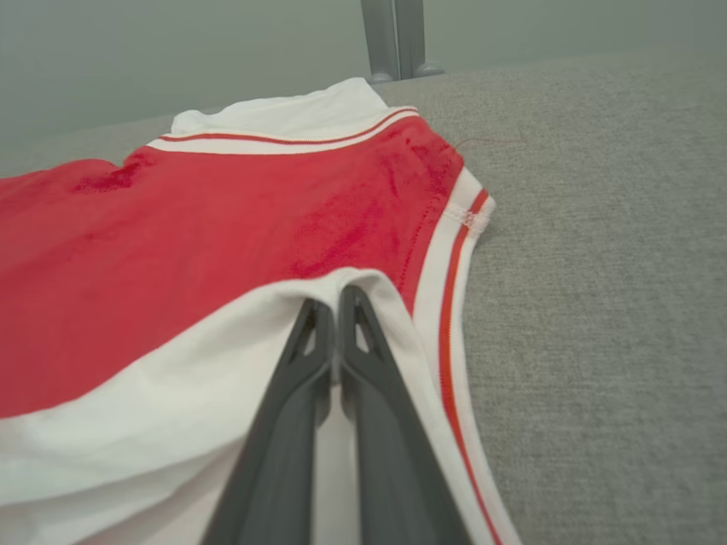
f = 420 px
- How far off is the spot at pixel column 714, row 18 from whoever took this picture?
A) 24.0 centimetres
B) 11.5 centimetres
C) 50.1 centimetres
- C) 50.1 centimetres
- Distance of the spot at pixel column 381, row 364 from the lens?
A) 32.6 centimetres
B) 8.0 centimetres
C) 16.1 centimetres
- B) 8.0 centimetres
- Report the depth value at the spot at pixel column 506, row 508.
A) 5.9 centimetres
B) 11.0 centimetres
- B) 11.0 centimetres
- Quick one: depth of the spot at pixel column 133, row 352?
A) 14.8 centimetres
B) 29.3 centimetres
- A) 14.8 centimetres
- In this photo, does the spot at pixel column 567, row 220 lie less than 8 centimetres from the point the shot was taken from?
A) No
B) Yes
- A) No
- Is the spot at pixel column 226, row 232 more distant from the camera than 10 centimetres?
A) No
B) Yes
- B) Yes
